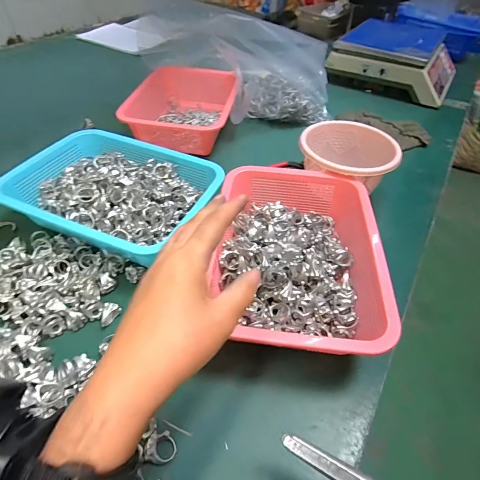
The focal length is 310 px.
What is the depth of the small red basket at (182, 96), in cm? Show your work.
Edge pixels: (116, 111), (231, 111)
True size: about 24.0 cm
Apparent size = 231 - 116 = 115 px
Depth = focal length * true size / apparent size = 310 * 24.0 / 115 = 64.7 cm
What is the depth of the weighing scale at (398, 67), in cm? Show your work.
Edge pixels: (333, 42), (451, 84)
True size: about 34.8 cm
Apparent size = sqrt((451 - 333)^2 + (84 - 42)^2) = 125 px
Depth = focal length * true size / apparent size = 310 * 34.8 / 125 = 86.3 cm
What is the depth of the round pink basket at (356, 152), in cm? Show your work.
Edge pixels: (301, 132), (395, 168)
True size: about 16.2 cm
Apparent size = sqrt((395 - 301)^2 + (168 - 132)^2) = 101 px
Depth = focal length * true size / apparent size = 310 * 16.2 / 101 = 49.7 cm
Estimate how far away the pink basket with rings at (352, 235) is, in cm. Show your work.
Edge pixels: (311, 171), (311, 351)
True size: about 22.2 cm
Apparent size = 351 - 171 = 180 px
Depth = focal length * true size / apparent size = 310 * 22.2 / 180 = 38.2 cm
